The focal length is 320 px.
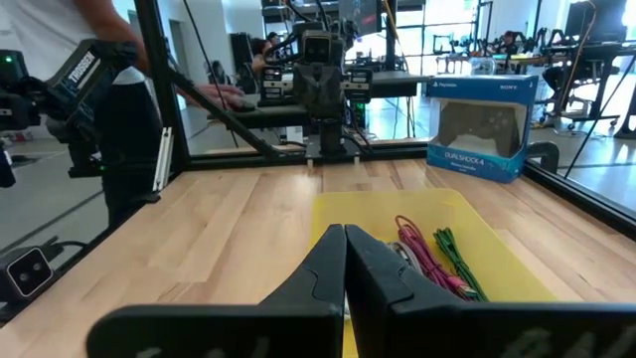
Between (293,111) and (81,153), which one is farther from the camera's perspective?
(293,111)

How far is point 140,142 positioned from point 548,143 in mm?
931

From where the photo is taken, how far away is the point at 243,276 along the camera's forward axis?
1.257 ft

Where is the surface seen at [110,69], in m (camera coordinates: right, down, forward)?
(-0.480, -0.263, 0.749)

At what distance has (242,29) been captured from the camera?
4751 millimetres

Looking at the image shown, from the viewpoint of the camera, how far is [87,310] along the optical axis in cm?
34.4

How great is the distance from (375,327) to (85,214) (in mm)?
2989

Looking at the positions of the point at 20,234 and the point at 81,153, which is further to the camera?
the point at 20,234

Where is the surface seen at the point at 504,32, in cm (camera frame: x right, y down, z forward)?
(268.7, -211.4, 452.5)

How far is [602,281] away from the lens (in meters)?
0.339

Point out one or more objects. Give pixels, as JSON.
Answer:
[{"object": "person", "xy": [60, 29]}]

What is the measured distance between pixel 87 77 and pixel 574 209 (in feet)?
3.189

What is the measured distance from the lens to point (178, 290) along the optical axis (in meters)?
0.366

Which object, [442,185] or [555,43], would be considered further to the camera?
[555,43]

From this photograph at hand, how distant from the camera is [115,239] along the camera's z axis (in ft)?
1.597

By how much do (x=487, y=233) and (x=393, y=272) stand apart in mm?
311

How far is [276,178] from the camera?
68.5 cm

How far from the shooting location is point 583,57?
12.168ft
